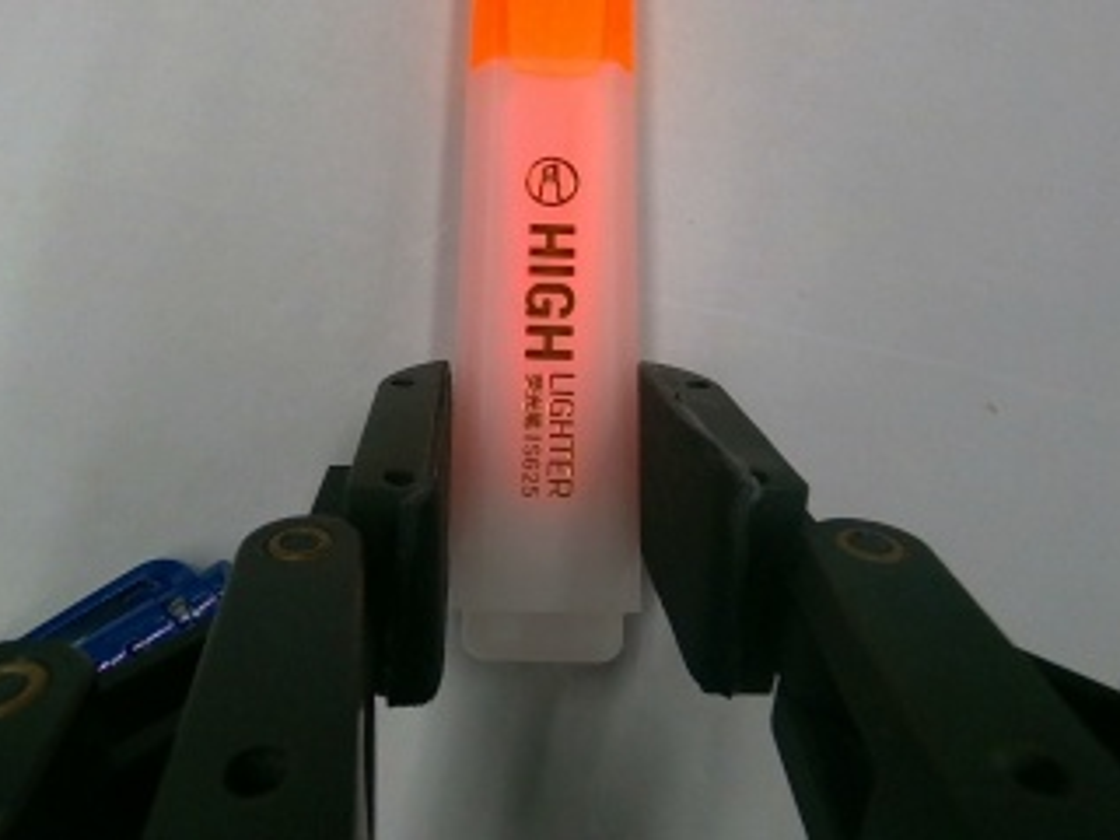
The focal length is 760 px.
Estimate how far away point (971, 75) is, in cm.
12.3
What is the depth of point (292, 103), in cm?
11.8
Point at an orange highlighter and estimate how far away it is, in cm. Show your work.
Position in the image: (540, 551)
Opposite edges: (460, 330), (635, 330)
Size in pixels = 635 − 460 = 175 px
Actual size ≈ 2.2 cm
Distance from the camera = focal length × actual size / size in pixels = 760 × 2.2 / 175 = 9.6 cm
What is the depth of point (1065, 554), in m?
0.113
